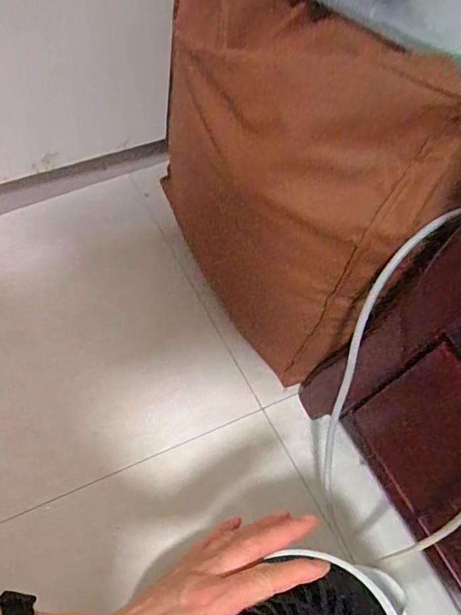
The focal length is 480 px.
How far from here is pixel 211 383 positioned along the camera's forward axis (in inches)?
27.63

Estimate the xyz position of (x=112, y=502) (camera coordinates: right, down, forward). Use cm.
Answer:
(-15.3, 25.5, 57.6)

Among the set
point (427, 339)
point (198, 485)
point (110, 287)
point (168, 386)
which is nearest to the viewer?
point (427, 339)

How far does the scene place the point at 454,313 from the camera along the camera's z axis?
0.44m

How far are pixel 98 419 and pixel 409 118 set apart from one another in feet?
1.56

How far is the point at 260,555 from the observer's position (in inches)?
12.11

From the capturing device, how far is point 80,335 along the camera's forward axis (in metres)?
0.71

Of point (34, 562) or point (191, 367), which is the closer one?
point (34, 562)

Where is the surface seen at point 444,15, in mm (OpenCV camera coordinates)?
(202, -277, 590)

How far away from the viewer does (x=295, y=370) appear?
690 mm

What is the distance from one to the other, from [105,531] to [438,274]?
458 mm

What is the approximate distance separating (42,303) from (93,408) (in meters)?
0.20

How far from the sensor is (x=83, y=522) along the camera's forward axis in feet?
1.82

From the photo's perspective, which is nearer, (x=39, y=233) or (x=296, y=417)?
(x=296, y=417)

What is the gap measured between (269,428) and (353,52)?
426 millimetres

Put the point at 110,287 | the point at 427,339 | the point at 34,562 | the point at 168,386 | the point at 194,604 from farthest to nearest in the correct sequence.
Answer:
the point at 110,287, the point at 168,386, the point at 34,562, the point at 427,339, the point at 194,604

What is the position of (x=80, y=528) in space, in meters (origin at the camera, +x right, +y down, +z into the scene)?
(-0.189, 0.282, 0.551)

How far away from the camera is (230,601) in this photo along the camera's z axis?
276 mm

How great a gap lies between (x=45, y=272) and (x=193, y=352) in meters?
0.28

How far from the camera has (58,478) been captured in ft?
1.90

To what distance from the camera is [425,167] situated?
0.47 m

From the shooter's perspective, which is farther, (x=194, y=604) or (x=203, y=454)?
(x=203, y=454)

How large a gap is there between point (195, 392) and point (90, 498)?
0.21 metres
